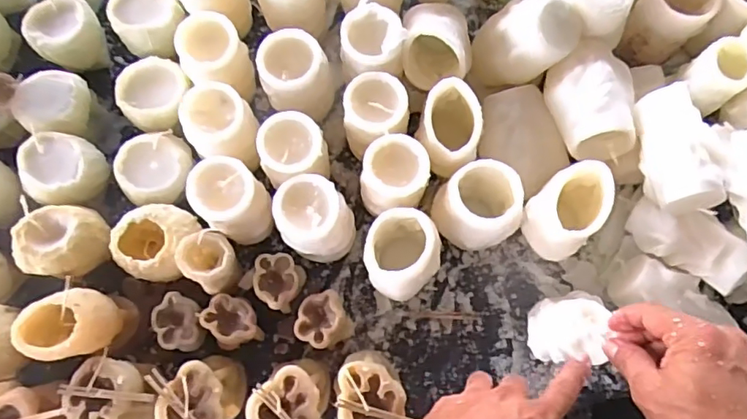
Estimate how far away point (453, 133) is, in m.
0.516
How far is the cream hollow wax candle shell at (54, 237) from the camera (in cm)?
53.1
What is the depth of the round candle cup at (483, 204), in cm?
53.6
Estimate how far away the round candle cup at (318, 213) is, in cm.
53.6
